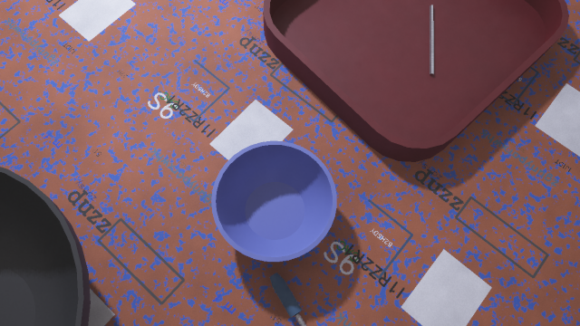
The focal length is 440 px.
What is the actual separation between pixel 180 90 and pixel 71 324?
193 mm

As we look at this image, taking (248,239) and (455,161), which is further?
(455,161)

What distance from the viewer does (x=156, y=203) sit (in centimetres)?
33.4

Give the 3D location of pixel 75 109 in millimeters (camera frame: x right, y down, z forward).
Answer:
(-176, -44, 360)

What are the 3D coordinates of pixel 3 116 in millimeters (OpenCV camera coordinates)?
(-233, -38, 357)

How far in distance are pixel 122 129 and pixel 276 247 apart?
158 millimetres

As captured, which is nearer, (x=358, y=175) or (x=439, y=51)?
(x=358, y=175)

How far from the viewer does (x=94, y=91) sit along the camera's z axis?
1.203 feet

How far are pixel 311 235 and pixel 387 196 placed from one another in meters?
0.07

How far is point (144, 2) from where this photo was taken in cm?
40.0

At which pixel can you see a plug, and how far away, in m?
[286,298], 0.302 m

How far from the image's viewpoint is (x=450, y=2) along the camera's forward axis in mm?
403

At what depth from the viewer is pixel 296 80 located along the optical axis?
374 mm

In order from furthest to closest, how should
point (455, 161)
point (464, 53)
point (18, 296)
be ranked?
point (464, 53) > point (455, 161) > point (18, 296)

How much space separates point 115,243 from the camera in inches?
12.69

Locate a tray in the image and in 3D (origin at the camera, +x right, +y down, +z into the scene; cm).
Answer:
(398, 62), at (9.4, -8.7, 37.9)

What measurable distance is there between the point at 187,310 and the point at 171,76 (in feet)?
0.63

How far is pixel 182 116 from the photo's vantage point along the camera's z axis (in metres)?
0.36

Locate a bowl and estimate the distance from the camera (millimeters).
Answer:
[274, 201], 332 millimeters

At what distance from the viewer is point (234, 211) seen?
321 millimetres
